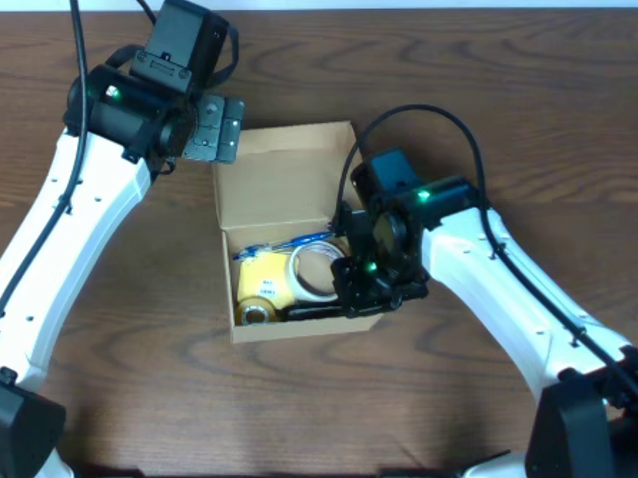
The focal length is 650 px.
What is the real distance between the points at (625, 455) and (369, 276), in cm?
31.7
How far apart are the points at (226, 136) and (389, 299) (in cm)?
25.7
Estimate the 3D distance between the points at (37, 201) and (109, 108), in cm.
8.4
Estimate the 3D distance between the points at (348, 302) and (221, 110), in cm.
25.3
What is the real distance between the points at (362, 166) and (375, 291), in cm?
13.9
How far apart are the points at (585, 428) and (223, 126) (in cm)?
42.1
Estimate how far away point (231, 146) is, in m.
0.674
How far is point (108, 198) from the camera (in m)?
0.454
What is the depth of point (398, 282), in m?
0.691
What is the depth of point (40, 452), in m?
0.482
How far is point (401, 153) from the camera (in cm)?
66.9
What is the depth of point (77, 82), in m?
0.491
